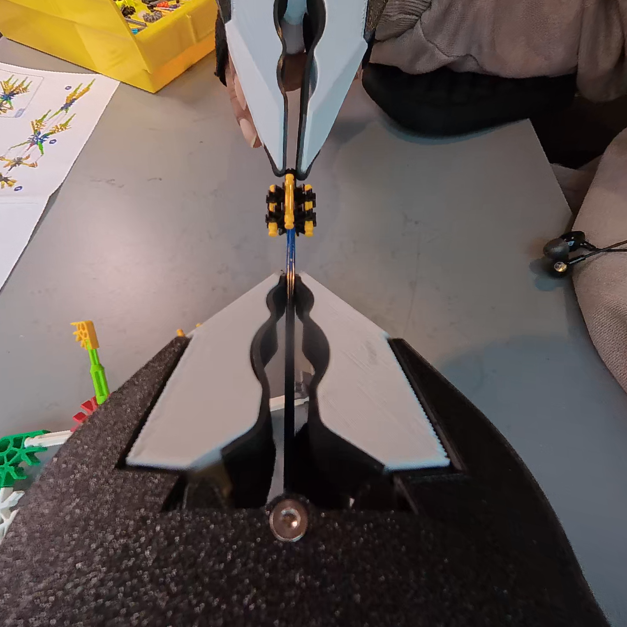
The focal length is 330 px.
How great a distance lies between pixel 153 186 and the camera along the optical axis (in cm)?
26.4

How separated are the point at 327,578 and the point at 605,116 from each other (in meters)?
0.43

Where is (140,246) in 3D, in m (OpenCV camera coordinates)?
(-0.128, -0.050, 0.236)

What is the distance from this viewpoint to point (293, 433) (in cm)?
12.9

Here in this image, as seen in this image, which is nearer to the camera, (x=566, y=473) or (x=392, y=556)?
(x=392, y=556)

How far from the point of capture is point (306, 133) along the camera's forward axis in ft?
0.49

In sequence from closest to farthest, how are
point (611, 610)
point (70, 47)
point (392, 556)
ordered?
point (392, 556)
point (611, 610)
point (70, 47)

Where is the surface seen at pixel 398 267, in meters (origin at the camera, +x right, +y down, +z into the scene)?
(0.056, -0.031, 0.224)

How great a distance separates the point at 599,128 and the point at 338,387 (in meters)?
0.38

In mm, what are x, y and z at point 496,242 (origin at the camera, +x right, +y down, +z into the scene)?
(123, -48, 232)

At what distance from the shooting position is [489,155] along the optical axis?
0.27 meters

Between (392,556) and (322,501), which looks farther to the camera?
(322,501)

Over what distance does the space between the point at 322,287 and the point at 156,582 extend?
9.3 centimetres

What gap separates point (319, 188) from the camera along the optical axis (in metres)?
0.26

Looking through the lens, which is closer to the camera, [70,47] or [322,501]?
[322,501]

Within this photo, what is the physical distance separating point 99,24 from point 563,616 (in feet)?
1.42

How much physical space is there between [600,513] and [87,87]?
0.52 meters

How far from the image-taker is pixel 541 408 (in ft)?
0.60

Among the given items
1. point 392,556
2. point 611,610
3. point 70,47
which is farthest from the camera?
point 70,47

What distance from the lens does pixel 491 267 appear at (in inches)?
8.76

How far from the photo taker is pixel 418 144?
0.918ft

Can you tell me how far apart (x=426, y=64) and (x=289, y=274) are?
0.28m

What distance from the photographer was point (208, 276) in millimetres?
223
